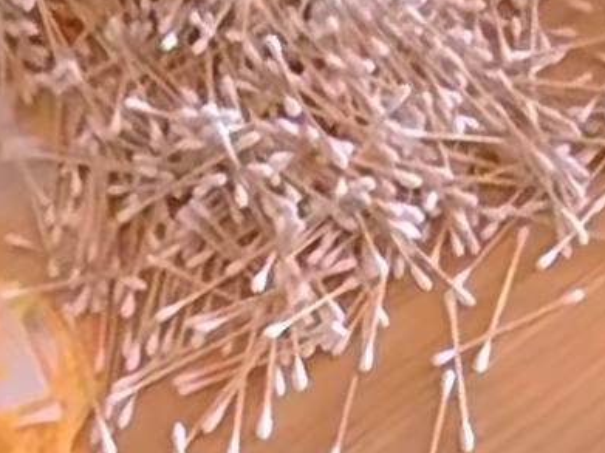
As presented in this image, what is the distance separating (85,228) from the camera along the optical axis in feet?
1.745

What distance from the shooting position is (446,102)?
1.736 ft

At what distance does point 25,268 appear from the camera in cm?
52.5

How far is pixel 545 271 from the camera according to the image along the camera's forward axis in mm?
515

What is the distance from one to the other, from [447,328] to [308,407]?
0.070 m

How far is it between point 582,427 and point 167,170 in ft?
0.708

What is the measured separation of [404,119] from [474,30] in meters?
0.083

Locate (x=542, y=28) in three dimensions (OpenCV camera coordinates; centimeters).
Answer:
(12.2, -10.0, 58.8)

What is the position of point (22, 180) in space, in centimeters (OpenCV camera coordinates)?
(-12.7, -2.1, 54.7)

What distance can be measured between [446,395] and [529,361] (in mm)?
42

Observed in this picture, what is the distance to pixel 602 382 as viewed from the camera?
0.499 metres

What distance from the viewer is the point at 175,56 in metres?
0.549

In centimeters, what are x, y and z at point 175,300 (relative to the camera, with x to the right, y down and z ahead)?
(-5.4, 3.2, 50.6)

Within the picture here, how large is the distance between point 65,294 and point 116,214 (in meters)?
0.043

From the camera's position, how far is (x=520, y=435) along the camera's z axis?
47.9cm

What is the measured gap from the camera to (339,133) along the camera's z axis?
51.8 centimetres

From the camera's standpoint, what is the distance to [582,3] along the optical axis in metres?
0.599

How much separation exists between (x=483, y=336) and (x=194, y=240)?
134 mm
